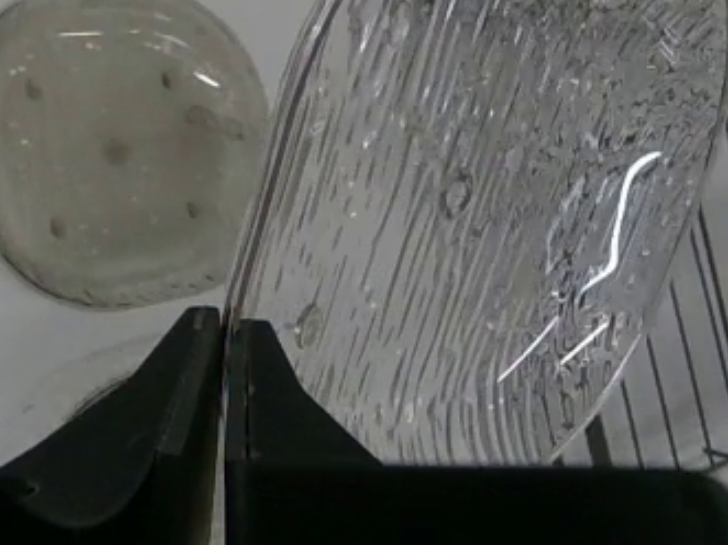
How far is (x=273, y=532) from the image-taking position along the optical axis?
0.034m

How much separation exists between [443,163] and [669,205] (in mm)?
71

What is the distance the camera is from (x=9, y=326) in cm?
34.9

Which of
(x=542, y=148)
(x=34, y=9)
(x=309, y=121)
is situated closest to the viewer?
(x=309, y=121)

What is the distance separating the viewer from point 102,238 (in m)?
0.375

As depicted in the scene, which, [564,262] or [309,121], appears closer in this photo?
[309,121]

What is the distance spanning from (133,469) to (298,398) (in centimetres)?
2.8

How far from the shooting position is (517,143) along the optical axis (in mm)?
201

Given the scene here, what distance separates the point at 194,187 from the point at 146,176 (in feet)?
0.080

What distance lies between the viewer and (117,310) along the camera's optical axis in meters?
0.376

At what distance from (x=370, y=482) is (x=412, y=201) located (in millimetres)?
154

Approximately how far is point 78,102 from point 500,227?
9.49 inches

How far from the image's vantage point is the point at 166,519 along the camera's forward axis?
7.3 centimetres

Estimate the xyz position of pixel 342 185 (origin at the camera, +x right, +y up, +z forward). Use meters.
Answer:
(-0.005, 0.017, 0.171)

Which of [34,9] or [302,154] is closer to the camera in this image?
[302,154]

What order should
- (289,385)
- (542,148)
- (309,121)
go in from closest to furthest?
(289,385), (309,121), (542,148)

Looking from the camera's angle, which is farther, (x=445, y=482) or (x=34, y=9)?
(x=34, y=9)

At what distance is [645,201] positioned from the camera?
8.85 inches

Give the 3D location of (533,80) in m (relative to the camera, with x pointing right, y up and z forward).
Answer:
(0.037, 0.043, 0.197)

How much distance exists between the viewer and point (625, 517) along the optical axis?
0.035 m

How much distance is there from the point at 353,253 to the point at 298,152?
31 millimetres

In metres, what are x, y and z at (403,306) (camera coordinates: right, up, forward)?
(0.008, -0.007, 0.195)

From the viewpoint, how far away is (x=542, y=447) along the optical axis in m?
0.224
